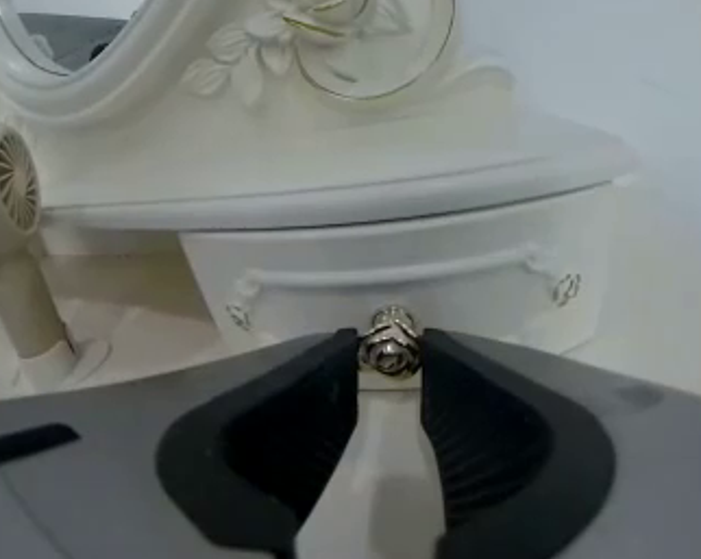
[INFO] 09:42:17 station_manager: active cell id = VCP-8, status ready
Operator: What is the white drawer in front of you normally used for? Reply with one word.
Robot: Storage
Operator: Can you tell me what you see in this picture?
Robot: Two black gripper fingers are positioned around a metallic, rose-shaped knob in front of an ornate white piece of furniture with carved floral decoration.
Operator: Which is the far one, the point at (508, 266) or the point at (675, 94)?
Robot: The point at (675, 94).
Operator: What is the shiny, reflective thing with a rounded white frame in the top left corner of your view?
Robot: It is a mirror.
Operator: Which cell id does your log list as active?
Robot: VCP-8
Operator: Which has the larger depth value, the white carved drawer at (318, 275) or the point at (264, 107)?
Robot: That would be the point at (264, 107).
